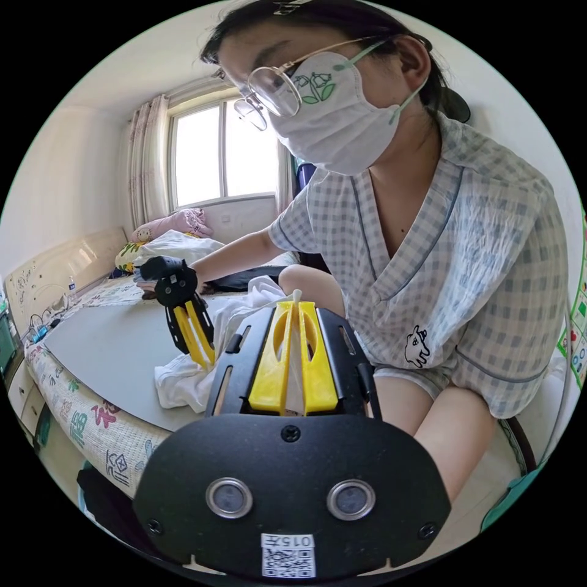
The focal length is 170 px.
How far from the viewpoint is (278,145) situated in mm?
1357

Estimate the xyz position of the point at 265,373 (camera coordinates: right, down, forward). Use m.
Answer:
(-0.014, 0.033, 0.073)

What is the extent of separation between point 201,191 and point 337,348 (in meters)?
2.68

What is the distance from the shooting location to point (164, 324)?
48.5 cm

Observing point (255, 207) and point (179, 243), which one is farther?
point (255, 207)

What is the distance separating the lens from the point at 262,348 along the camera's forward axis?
0.09m

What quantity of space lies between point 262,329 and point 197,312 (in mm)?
239

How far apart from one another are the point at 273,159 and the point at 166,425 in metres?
2.49

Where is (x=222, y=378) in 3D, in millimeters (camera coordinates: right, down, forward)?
(-33, 36, 69)

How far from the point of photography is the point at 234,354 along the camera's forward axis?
80 millimetres

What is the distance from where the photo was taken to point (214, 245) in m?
0.87

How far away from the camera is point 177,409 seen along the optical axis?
0.23 metres

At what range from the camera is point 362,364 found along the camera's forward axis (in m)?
0.07

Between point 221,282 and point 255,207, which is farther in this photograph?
point 255,207

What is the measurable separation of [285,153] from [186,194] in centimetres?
151.6

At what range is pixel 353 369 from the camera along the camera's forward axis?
73mm

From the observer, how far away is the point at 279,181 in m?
1.54

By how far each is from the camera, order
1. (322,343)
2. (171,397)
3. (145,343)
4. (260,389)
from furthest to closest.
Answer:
(145,343)
(171,397)
(322,343)
(260,389)

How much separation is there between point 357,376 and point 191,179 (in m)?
2.84

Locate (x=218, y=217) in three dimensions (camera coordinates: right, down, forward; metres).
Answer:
(-0.947, -0.998, 1.842)

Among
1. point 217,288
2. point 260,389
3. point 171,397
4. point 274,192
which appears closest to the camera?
point 260,389

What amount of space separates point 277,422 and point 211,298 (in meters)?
0.71

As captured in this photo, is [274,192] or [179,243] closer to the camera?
[179,243]
